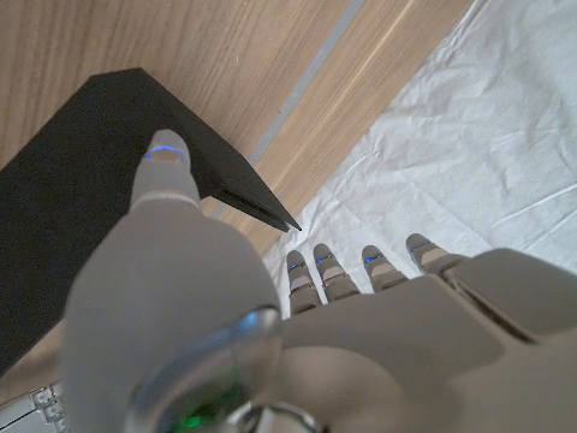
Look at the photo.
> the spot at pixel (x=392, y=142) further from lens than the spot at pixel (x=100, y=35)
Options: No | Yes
Yes
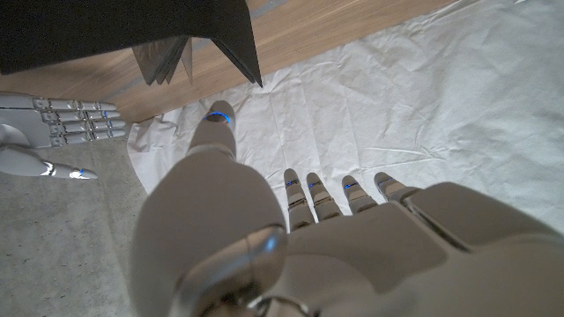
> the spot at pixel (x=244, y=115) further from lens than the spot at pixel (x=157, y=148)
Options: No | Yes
No
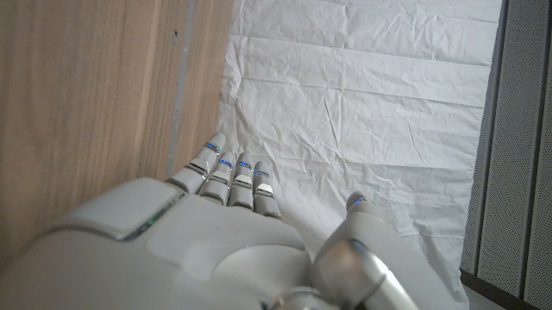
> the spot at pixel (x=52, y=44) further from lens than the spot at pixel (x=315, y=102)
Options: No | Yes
No
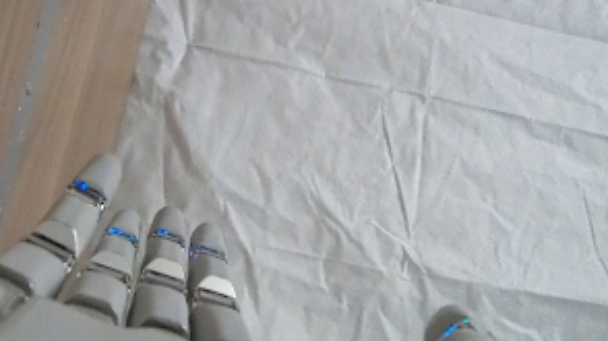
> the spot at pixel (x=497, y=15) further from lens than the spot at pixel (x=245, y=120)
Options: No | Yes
Yes
